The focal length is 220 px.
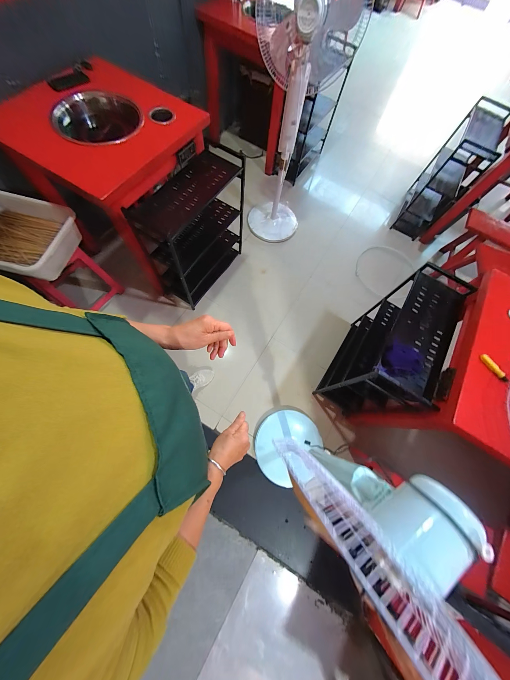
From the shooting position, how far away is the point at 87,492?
16.4 cm

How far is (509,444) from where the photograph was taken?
2.062 feet

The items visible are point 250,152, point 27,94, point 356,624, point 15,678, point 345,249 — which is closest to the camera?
point 15,678

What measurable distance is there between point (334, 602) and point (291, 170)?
2864mm

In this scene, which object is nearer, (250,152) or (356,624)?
(356,624)

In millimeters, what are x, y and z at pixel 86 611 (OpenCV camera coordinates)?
(-111, 178, 144)

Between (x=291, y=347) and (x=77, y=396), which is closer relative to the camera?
(x=77, y=396)

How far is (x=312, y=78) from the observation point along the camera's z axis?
44.02 inches

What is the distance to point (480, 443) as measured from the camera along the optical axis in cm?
65.0

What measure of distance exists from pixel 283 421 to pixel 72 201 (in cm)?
158.4

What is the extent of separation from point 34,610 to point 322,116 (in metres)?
2.640

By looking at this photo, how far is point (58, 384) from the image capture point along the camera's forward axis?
7.08 inches

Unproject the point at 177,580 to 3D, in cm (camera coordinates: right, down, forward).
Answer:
(-11.0, 34.2, 31.3)

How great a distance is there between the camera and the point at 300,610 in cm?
101.6

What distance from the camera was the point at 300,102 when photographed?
1.068 meters

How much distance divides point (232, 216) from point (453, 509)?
141.8 cm

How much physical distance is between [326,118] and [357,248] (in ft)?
3.764

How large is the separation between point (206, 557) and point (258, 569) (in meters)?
0.255

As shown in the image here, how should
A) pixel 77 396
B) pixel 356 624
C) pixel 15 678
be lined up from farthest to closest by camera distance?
pixel 356 624 > pixel 77 396 > pixel 15 678

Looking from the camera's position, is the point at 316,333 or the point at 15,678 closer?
the point at 15,678

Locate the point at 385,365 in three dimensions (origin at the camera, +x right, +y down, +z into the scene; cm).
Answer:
(47.5, 9.3, 79.9)

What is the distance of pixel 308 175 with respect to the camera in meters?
2.030

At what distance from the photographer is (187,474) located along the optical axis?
24.5 cm
